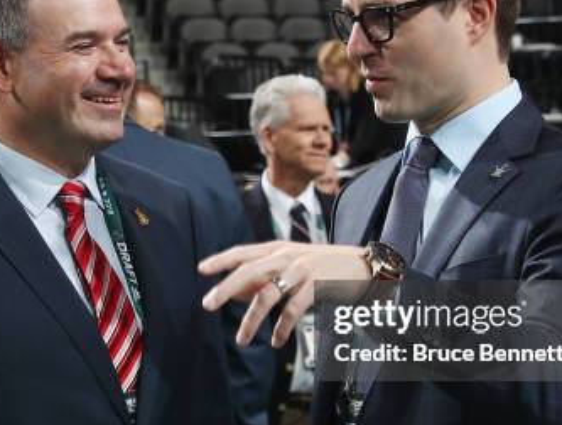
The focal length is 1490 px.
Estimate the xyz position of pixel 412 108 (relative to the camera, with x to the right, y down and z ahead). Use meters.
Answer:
(0.18, -0.14, 2.00)

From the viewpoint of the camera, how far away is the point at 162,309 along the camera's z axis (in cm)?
221

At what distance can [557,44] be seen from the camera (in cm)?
1242

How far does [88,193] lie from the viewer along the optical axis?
7.36ft

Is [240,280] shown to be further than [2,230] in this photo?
No

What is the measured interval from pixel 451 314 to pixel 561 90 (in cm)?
983

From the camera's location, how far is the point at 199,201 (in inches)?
139

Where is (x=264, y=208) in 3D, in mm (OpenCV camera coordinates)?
(-56, -14, 4939)

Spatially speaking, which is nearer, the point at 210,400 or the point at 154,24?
the point at 210,400

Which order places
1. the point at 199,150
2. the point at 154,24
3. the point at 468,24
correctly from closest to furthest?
1. the point at 468,24
2. the point at 199,150
3. the point at 154,24

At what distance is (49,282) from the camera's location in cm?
209

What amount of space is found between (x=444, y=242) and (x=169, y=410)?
1.68 ft

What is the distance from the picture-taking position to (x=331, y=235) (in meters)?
2.37

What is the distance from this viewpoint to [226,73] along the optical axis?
449 inches

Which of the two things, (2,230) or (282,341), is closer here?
(282,341)

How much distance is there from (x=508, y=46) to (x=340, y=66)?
6021mm

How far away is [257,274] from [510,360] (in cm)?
33

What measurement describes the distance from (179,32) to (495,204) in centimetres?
1082

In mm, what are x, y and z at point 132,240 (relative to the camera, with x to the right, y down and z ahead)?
(-226, 42, 2259)

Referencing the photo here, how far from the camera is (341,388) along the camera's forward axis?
6.74ft

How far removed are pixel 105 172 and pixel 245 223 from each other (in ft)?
4.23

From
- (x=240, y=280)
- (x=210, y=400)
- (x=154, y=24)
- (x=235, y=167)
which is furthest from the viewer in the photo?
(x=154, y=24)

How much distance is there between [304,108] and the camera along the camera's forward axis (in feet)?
16.5
